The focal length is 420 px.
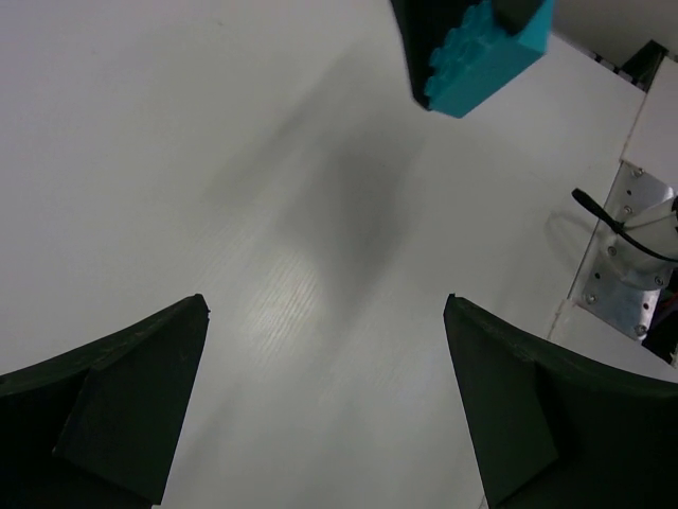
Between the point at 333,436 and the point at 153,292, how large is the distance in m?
0.20

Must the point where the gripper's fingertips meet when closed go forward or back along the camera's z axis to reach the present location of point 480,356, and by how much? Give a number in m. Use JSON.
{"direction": "back", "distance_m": 0.036}

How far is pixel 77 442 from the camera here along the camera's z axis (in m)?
0.08

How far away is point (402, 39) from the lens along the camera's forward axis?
0.711 feet

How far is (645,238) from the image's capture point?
1.368 ft

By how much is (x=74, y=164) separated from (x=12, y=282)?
11.8 cm

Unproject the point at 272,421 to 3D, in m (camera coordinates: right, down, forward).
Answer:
(-0.059, 0.140, 0.348)

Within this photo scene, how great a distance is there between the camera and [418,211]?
0.43 m

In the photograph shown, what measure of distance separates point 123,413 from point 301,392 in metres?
0.28

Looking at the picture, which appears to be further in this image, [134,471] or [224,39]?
[224,39]

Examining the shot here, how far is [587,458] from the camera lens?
0.07 metres

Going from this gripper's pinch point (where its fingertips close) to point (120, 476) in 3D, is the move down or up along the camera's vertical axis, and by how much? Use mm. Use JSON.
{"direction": "down", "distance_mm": 31}

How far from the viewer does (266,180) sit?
41.2 centimetres

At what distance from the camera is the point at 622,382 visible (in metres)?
0.07

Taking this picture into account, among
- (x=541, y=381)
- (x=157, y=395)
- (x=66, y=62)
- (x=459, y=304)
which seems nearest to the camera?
(x=541, y=381)

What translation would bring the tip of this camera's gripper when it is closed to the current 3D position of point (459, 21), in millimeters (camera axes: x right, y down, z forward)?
(69, -143, 71)

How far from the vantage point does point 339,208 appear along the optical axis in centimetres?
41.7

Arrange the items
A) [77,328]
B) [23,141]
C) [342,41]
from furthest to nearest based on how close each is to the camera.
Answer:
[342,41]
[23,141]
[77,328]

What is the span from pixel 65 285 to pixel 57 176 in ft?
0.35

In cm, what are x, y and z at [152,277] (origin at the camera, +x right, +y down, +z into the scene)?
(-16.9, 2.0, 36.6)

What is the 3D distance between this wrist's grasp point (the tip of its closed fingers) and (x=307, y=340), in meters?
0.23

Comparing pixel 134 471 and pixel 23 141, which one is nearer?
pixel 134 471

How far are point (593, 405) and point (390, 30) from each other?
52.5 centimetres

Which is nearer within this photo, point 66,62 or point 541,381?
point 541,381

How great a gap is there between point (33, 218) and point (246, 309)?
0.20 metres

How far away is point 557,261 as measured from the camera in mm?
443

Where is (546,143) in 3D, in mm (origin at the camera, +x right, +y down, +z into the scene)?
(240, -132, 488)
